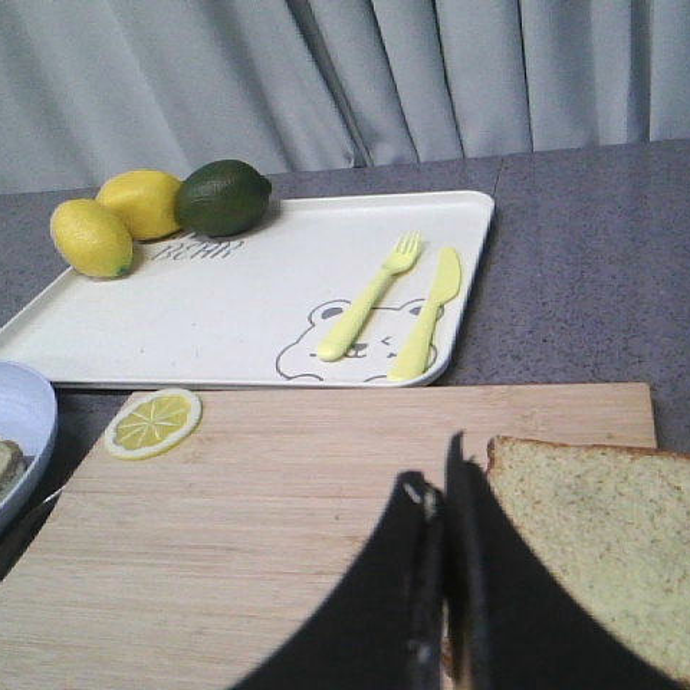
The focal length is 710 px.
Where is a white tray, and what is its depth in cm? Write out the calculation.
Position in the image: (229, 312)
Edges: (27, 306), (469, 286)
Apparent span = sqrt((469 - 27)^2 + (306 - 286)^2) = 442 px
Actual span: about 37.3 cm
Distance = focal length * actual span / apparent span = 710 * 37.3 / 442 = 59.9 cm
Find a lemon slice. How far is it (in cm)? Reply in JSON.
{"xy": [160, 417], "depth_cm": 43.9}
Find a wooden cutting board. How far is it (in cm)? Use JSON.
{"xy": [176, 564], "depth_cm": 35.1}
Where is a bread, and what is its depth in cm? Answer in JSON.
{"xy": [689, 554], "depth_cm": 29.0}
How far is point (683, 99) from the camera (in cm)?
66.4
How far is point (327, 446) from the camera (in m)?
0.400
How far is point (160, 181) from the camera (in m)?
0.660
